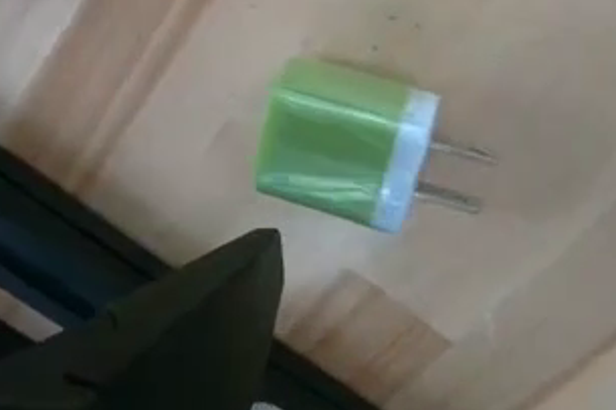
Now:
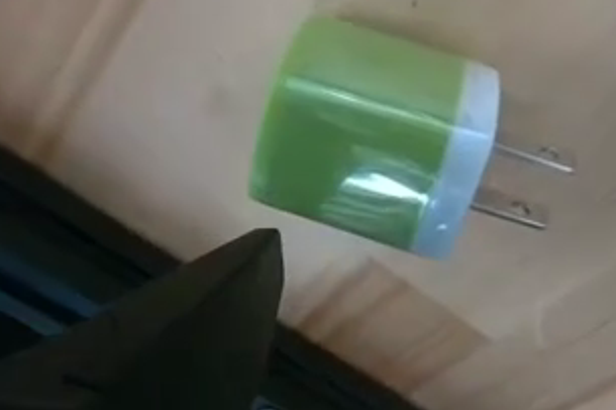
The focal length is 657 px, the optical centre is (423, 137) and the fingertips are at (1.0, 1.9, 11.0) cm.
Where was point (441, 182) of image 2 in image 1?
[392, 166]
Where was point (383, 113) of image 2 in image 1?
[348, 114]
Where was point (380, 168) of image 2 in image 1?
[346, 156]
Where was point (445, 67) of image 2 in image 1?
[396, 87]
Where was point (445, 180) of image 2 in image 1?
[395, 165]
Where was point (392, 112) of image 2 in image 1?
[354, 113]
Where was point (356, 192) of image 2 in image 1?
[329, 176]
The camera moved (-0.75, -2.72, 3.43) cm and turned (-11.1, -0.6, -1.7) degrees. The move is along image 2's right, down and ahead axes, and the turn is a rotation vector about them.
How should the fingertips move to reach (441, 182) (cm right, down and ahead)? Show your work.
Match in image 1: (392, 166)
Lens distortion: small
Without the rotation = (392, 166) rotated by (11.1, 0.6, 1.7) degrees = (400, 37)
Parallax in y = 37 − 182 = -145 px
Pixels from centre = 37 − 137 = -100 px
Depth = (focal length × move down − pixels from centre × move ahead) / parallax = (657 × (-2.72) − (-100) × 3.43) / (-145) = (-1787.04 − (-343)) / (-145) = -1444.04 / (-145) = 10.0 cm
Right of the camera = (x − centre x) × depth / focal length = (441 − 423) × 10.0 / 657 = 0.3 cm
Down from the camera = (y − centre y) × depth / focal length = (182 − 137) × 10.0 / 657 = 0.7 cm
Offset = (right, down, depth) − fingertips = (0.3, 0.7, 10.0) − (1.0, 1.9, 11.0) = (-0.7, -1.2, -1.0) cm
Between the fingers? maybe
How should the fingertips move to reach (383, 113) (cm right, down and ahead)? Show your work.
Match in image 1: (348, 114)
Lens distortion: small
Without the rotation = (348, 114) rotated by (11.1, 0.6, 1.7) degrees = (356, -18)
Parallax in y = -18 − 113 = -131 px
Pixels from centre = -18 − 137 = -155 px
Depth = (focal length × move down − pixels from centre × move ahead) / parallax = (657 × (-2.72) − (-155) × 3.43) / (-131) = (-1787.04 − (-531.65)) / (-131) = -1255.39 / (-131) = 9.6 cm
Right of the camera = (x − centre x) × depth / focal length = (383 − 423) × 9.6 / 657 = -0.6 cm
Down from the camera = (y − centre y) × depth / focal length = (113 − 137) × 9.6 / 657 = -0.4 cm
Offset = (right, down, depth) − fingertips = (-0.6, -0.4, 9.6) − (1.0, 1.9, 11.0) = (-1.6, -2.3, -1.4) cm
Between the fingers? no
